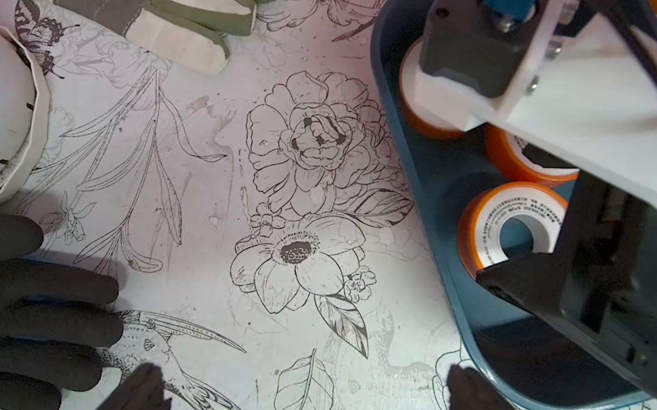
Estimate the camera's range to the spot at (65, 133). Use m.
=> 0.311
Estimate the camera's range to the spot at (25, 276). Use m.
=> 0.274
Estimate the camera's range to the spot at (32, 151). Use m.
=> 0.299
